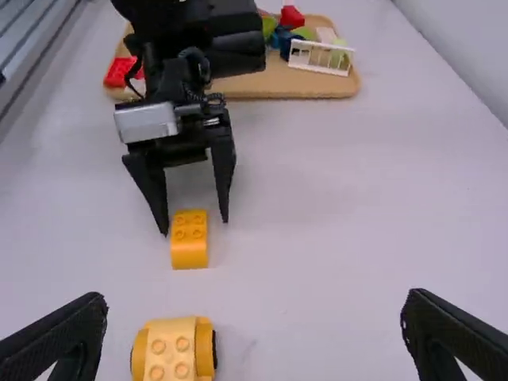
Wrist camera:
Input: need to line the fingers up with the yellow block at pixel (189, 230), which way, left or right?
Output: Left
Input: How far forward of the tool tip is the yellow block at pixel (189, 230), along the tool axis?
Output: 0.172 m
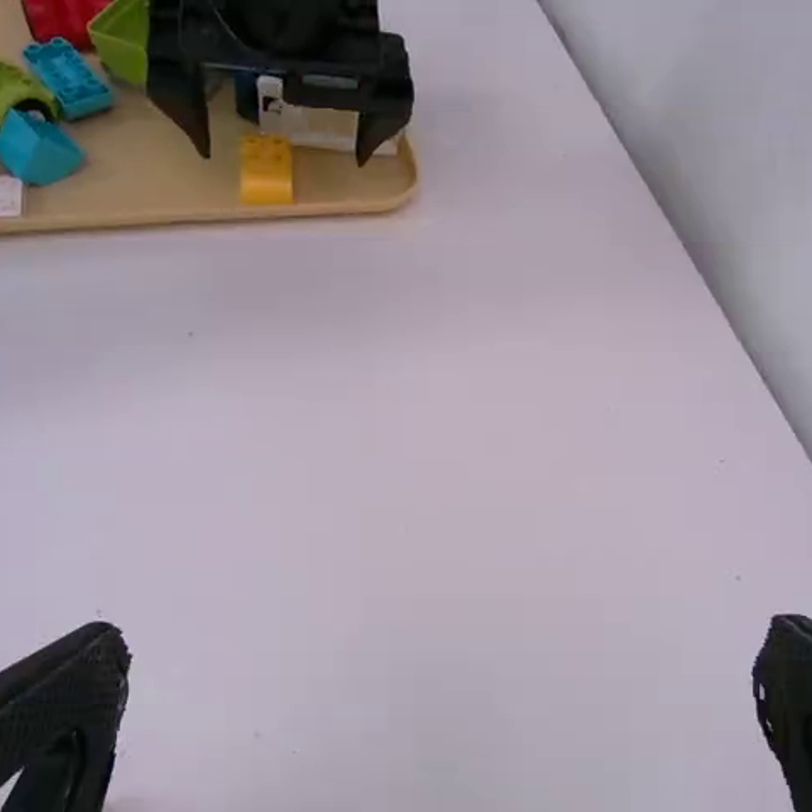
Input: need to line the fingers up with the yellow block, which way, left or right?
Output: Left
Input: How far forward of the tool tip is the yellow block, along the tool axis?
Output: 0.388 m
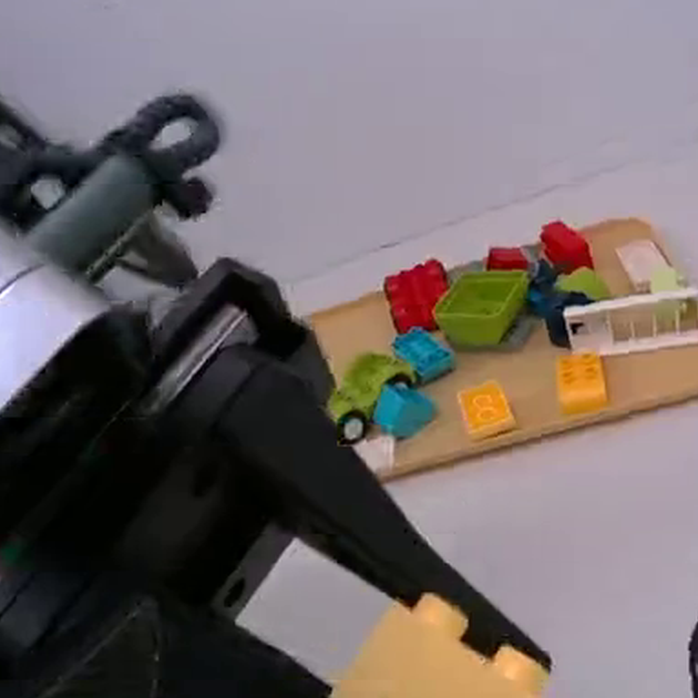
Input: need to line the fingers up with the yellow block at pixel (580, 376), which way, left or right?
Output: Right
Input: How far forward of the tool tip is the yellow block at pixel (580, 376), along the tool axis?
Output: 0.382 m
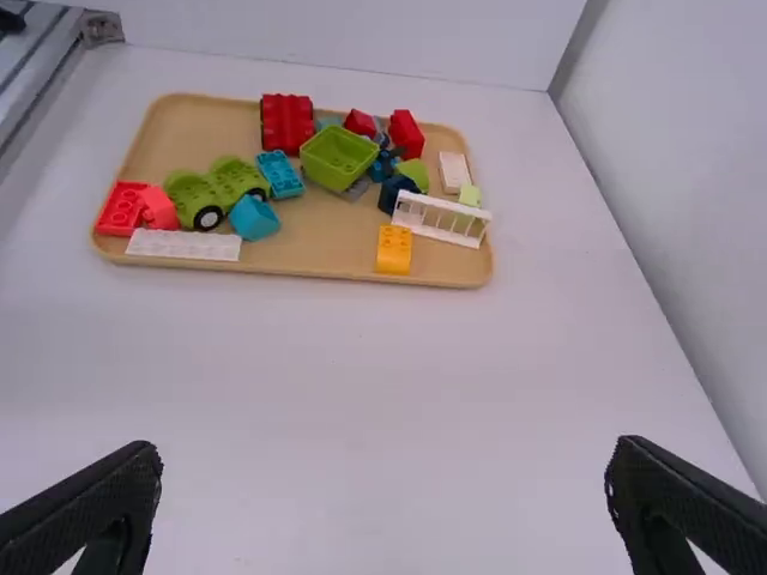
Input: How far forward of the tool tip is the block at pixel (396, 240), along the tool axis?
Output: 0.364 m
